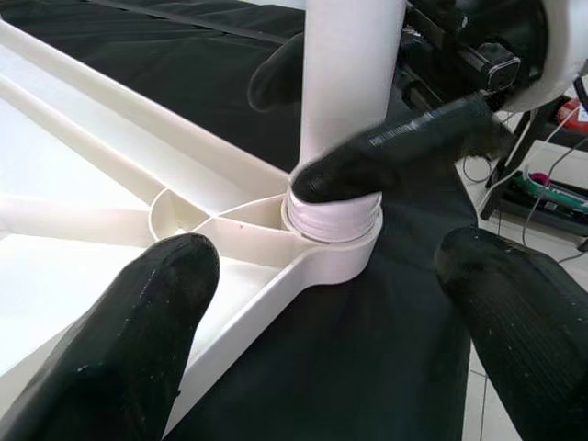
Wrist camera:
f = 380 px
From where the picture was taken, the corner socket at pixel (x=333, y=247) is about 18 centimetres away.
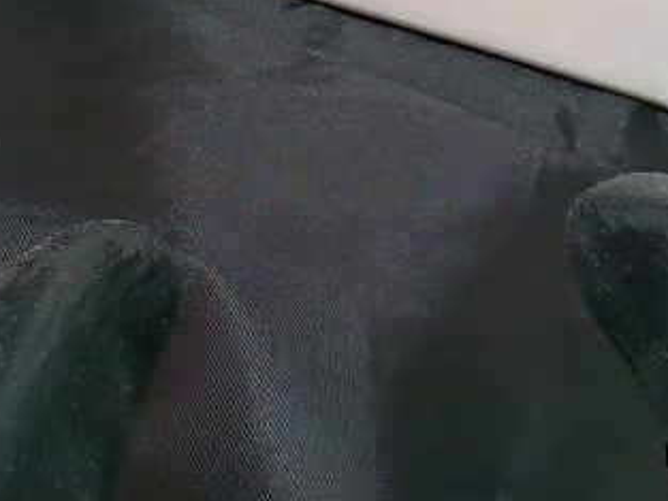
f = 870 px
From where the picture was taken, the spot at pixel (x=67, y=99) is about 16 centimetres away.
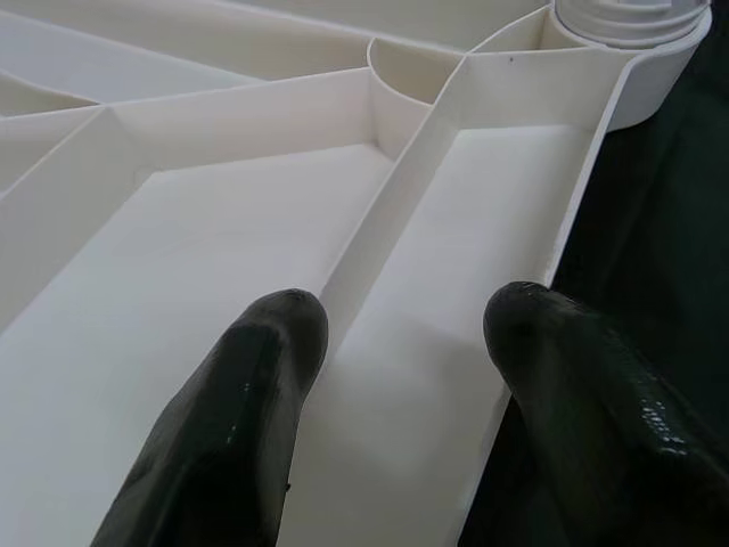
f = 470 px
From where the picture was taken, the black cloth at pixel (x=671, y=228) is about 15 centimetres away.
